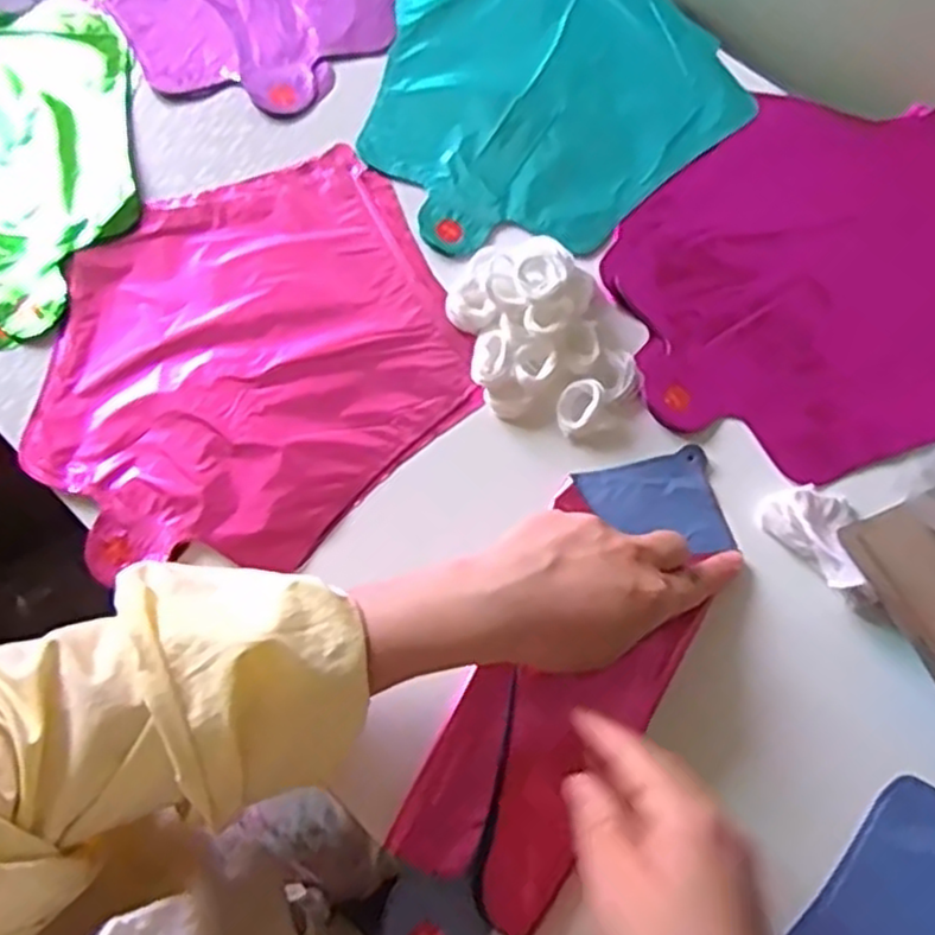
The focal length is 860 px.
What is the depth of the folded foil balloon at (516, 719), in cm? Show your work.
Opposite edges: (687, 444), (439, 934)
Physical size ~ 26.2 cm
Size in pixels = sqrt((687 - 439)**2 + (934 - 444)**2) = 549 px
Distance from the camera = focal length * physical size / size in pixels = 860 * 26.2 / 549 = 41.0 cm
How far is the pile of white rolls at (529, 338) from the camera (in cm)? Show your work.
Opposite edges: (490, 245), (588, 437)
Physical size ~ 11.4 cm
Size in pixels = sqrt((588 - 490)**2 + (437 - 245)**2) = 216 px
Distance from the camera = focal length * physical size / size in pixels = 860 * 11.4 / 216 = 45.4 cm
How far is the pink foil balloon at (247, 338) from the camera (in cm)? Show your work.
Opposite edges: (23, 469), (402, 212)
Physical size ~ 25.1 cm
Size in pixels = sqrt((402 - 23)**2 + (469 - 212)**2) = 458 px
Distance from the camera = focal length * physical size / size in pixels = 860 * 25.1 / 458 = 47.1 cm
